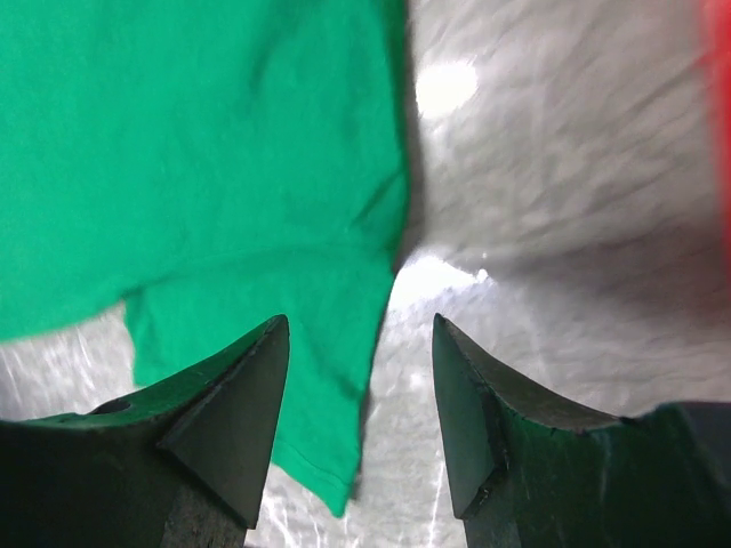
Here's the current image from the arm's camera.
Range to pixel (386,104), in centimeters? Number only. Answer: 16.7
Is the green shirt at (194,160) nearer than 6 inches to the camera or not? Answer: No.
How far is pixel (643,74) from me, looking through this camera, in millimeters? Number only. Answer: 130
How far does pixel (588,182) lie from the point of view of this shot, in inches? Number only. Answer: 5.8
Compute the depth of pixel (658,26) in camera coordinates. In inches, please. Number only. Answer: 4.9
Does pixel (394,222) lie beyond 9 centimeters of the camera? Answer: Yes.
